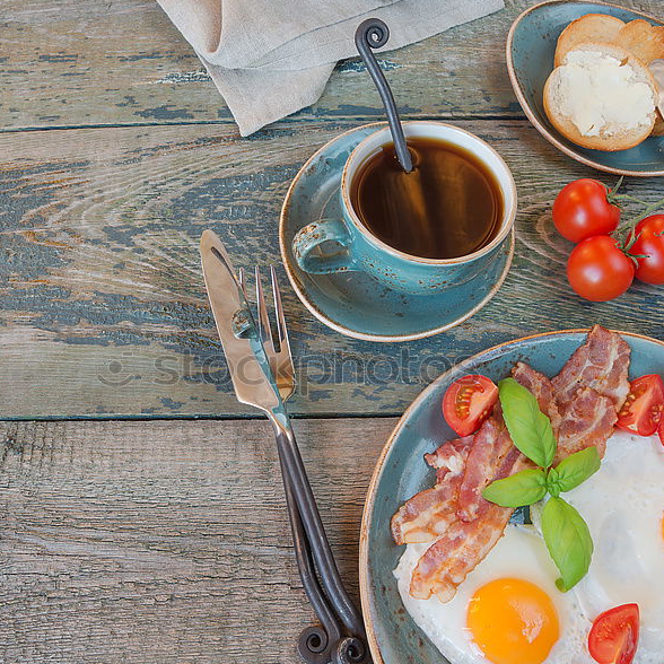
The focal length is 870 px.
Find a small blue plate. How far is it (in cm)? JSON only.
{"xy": [359, 288], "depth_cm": 48.4}
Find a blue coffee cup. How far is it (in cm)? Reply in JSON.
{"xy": [386, 259], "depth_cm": 44.1}
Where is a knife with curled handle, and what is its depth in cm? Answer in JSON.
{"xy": [291, 473], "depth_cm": 45.1}
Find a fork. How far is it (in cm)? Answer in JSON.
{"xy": [308, 513], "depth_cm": 44.4}
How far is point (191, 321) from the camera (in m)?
0.513
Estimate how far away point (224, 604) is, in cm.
46.3
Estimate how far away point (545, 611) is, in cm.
42.5
